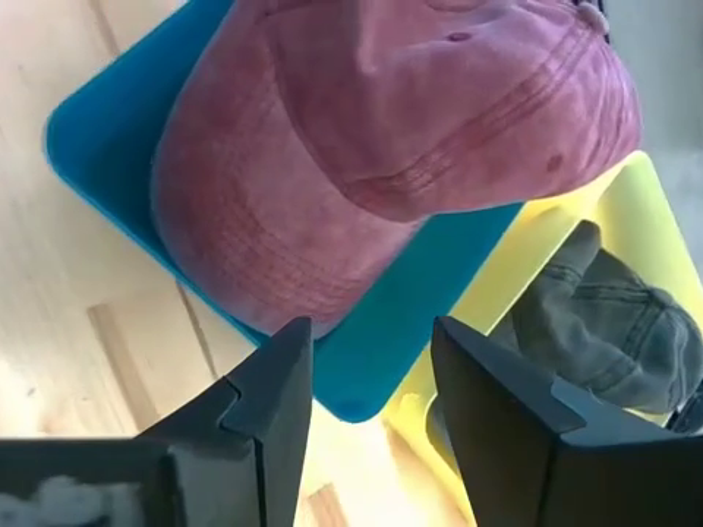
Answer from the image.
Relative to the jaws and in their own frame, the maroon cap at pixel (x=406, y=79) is 0.013 meters right, 0.058 meters up and 0.086 meters forward.
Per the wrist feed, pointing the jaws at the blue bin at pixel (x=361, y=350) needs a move down.
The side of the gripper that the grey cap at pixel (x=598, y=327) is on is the right.
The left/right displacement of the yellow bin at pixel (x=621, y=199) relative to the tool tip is 0.196 meters right.
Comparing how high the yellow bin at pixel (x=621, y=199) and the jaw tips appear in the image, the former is higher.
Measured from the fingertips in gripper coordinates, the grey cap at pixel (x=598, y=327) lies 0.170 meters right, 0.100 meters down and 0.198 meters forward.
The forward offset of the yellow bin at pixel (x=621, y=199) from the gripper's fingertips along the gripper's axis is 0.244 meters.
